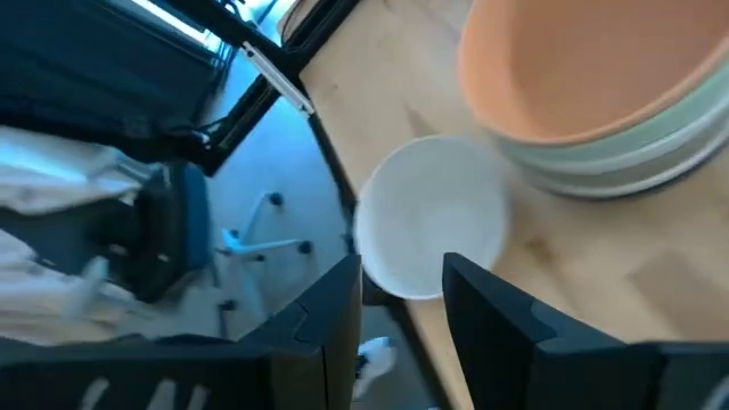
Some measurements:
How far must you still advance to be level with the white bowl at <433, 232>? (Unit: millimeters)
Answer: 265 mm
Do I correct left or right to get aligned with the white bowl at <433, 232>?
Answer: Right
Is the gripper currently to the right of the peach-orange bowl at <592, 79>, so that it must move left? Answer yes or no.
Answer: No
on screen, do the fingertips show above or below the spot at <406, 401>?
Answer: Above
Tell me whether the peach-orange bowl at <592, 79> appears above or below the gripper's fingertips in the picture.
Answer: Above
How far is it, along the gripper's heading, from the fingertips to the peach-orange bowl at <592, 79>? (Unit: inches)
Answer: 7.0 in
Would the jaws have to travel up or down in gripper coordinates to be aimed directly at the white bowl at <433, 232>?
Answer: Down
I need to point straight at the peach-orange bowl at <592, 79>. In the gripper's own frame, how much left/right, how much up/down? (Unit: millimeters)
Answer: Right by 145 mm and up by 48 mm
